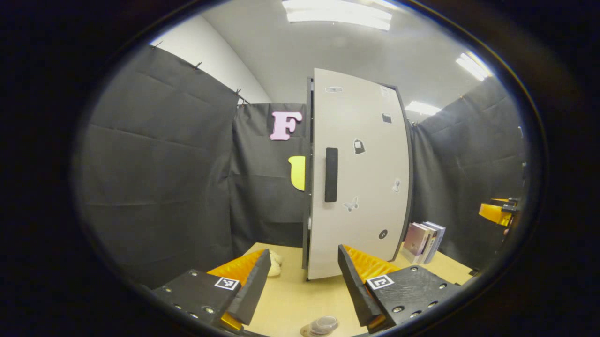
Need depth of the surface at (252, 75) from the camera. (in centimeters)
210.9
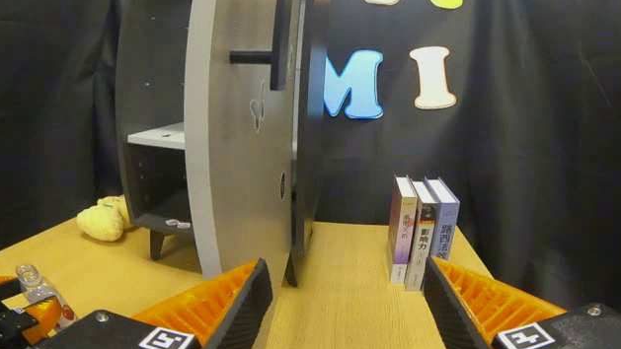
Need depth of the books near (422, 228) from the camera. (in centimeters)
22.7
